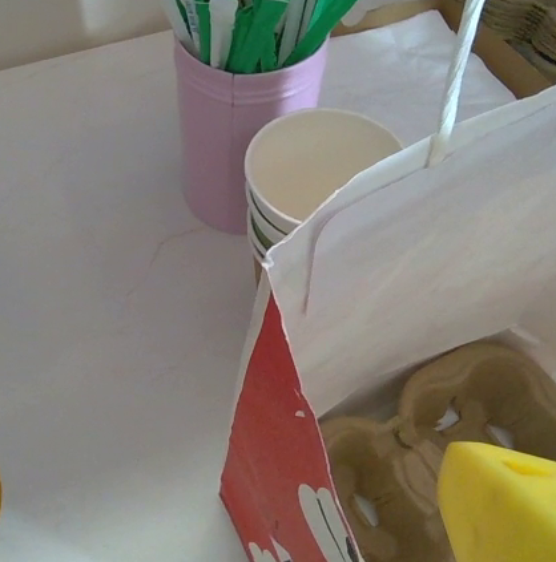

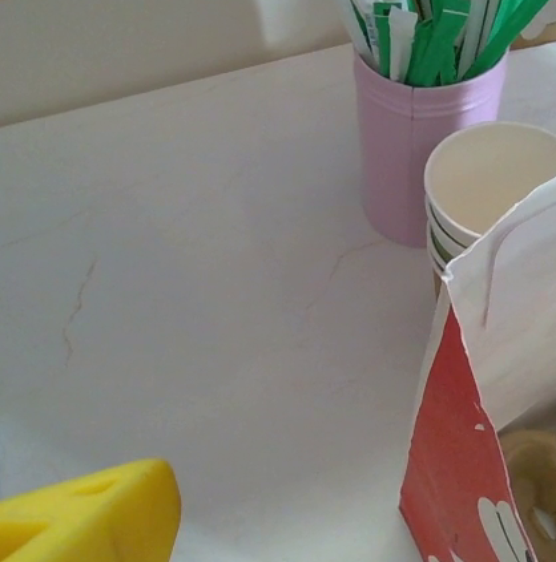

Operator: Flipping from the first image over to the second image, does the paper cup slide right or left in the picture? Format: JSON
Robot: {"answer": "right"}
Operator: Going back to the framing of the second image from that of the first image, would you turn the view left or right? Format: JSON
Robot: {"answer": "left"}
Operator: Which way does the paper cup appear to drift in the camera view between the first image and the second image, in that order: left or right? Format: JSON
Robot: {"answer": "right"}
